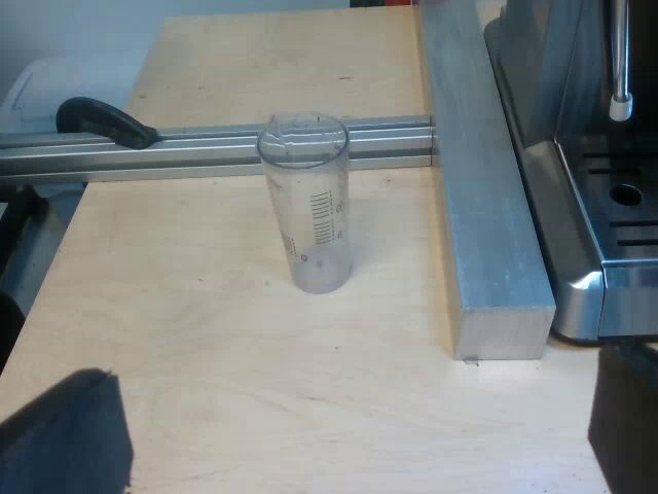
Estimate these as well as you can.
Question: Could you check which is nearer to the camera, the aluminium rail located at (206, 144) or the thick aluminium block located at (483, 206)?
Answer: The thick aluminium block

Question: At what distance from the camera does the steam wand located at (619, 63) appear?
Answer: 37.5 cm

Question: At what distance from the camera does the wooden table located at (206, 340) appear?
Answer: 39.7 cm

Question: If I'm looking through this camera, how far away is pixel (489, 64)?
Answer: 49.9 cm

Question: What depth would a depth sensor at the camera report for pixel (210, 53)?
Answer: 63.6 cm

